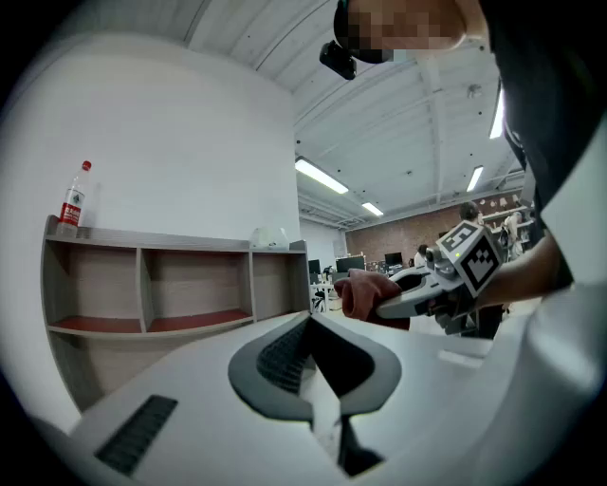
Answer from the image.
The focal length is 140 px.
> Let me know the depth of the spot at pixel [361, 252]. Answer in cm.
Around 483.2 centimetres.
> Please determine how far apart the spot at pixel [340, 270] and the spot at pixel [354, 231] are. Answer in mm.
Looks like 2415 millimetres.
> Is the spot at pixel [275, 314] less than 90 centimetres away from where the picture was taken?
Yep
